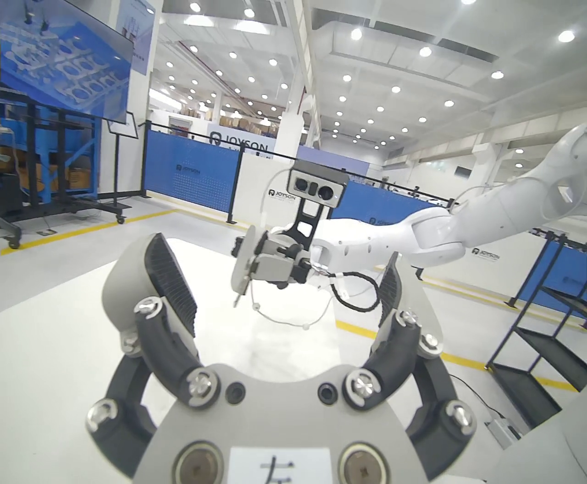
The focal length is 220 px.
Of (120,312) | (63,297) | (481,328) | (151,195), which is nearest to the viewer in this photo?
(120,312)

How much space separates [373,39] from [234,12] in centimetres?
224.7

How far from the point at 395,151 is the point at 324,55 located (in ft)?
10.405

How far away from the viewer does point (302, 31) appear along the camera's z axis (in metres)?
3.180

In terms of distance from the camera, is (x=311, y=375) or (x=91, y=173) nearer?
(x=311, y=375)

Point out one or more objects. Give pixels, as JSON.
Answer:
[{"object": "thin metal key", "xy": [240, 294]}, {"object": "thin white cord", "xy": [289, 322]}]

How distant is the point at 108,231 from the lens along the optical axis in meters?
2.131

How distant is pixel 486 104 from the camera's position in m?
3.830

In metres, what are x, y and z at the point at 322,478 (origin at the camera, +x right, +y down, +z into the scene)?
(0.008, 0.054, 0.047)

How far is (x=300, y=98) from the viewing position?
14.887 ft

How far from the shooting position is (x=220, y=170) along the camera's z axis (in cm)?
334.1

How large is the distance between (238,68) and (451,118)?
16.170 feet

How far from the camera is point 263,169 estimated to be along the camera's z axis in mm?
3257

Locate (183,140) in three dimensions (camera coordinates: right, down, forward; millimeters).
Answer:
(-1571, -1568, 3288)

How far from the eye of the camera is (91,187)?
2.577m

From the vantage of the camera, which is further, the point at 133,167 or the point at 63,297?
the point at 133,167

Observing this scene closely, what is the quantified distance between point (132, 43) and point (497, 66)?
4828 mm

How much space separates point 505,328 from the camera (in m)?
2.465
